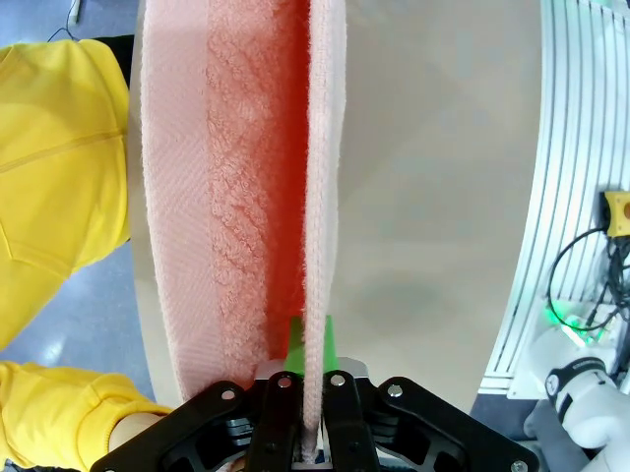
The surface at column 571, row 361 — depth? It's about 49.2 centimetres away.
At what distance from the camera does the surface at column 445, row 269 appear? Maybe 46.8 centimetres.
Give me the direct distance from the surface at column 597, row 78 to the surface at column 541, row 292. They're about 42.9 centimetres apart.
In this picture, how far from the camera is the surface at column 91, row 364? 191.2 centimetres, roughly.
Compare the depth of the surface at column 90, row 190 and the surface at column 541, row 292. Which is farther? It would be the surface at column 541, row 292.
